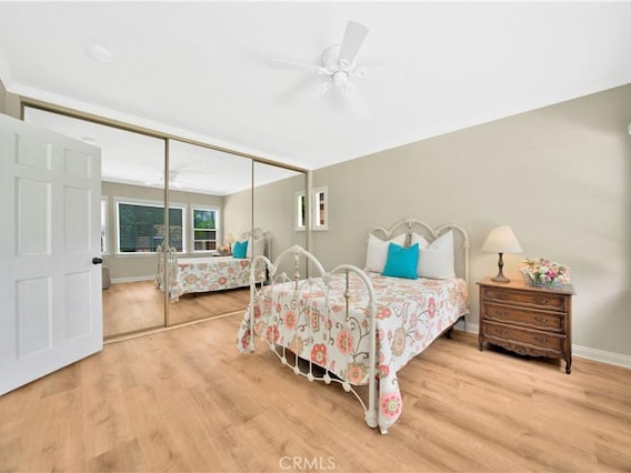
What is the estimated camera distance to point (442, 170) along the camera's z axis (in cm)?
324

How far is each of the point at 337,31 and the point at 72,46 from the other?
76.2 inches

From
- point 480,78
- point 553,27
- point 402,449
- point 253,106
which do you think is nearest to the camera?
point 402,449

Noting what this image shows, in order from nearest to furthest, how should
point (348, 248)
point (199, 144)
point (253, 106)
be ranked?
point (253, 106) < point (199, 144) < point (348, 248)

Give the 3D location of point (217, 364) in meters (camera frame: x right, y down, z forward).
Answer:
(-0.87, 1.15, 2.34)

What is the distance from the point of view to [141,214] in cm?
329

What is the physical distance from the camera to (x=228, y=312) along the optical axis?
12.6ft

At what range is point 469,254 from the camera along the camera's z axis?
118 inches

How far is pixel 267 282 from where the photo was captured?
4.76 m

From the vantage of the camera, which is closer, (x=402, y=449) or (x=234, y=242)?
(x=402, y=449)

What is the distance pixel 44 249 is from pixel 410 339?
3.04 m

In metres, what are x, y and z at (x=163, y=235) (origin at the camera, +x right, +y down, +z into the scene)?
(-1.90, -0.01, 3.31)

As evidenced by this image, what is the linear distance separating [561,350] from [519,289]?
0.55 metres

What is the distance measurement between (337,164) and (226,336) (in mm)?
3203

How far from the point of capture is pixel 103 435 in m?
1.52

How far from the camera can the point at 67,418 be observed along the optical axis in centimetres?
167

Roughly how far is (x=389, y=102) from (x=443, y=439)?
2.83 m

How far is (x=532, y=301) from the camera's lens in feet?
7.32

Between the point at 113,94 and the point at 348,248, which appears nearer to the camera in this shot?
the point at 113,94

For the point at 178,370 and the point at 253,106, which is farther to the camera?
the point at 253,106

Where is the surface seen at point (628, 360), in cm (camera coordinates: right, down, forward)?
(268, 106, 212)

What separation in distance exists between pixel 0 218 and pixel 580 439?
402 cm

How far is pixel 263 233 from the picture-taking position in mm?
4280
